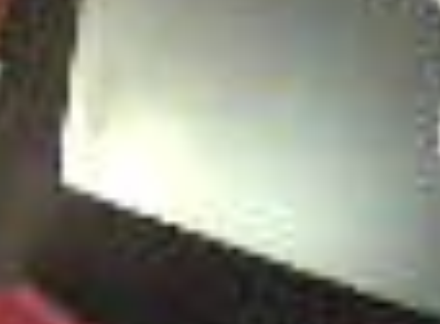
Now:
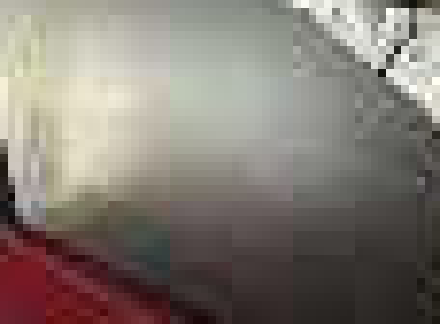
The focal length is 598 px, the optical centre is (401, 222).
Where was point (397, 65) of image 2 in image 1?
out of view
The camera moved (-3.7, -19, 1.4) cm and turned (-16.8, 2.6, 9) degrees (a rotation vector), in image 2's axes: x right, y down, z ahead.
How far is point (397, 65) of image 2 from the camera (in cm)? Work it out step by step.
Match in image 1: out of view, so can't triangulate
Depth by eye ≈ 29.3 cm
